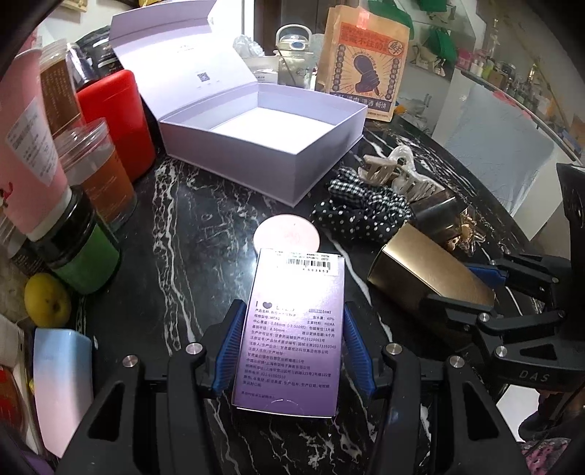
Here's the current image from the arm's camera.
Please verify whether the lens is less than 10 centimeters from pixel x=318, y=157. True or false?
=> False.
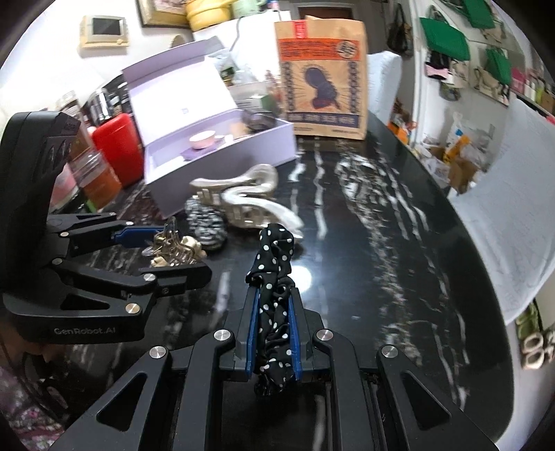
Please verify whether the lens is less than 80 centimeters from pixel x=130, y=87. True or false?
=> True.
